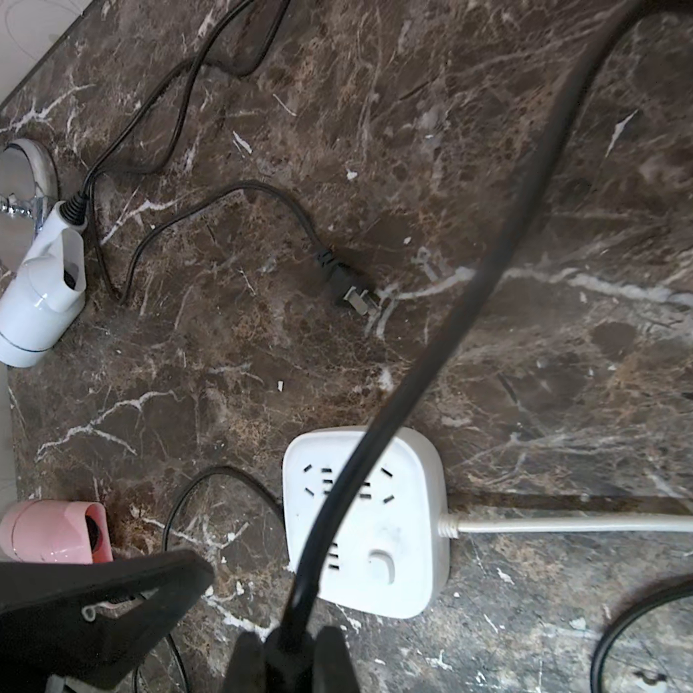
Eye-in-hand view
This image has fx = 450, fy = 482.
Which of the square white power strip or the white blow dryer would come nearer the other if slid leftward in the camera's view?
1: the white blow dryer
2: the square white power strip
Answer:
2
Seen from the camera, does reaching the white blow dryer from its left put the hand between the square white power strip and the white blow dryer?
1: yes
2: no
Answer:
2
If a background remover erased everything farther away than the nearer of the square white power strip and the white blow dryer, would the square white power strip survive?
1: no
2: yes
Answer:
2
